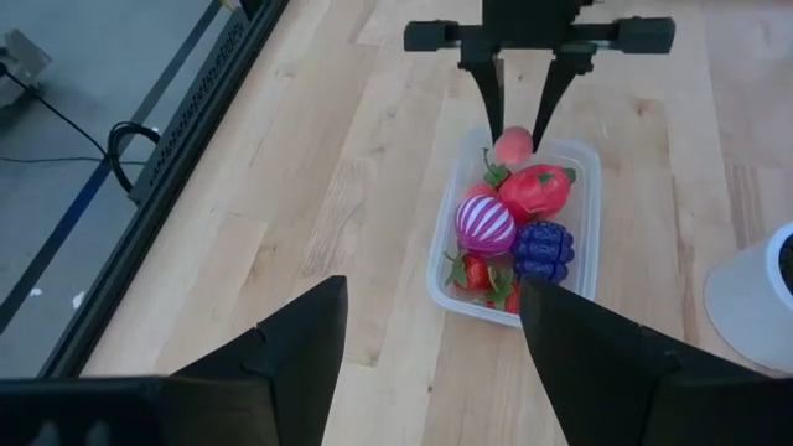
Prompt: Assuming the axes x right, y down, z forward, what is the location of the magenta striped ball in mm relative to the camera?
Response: [70, 2, 323]

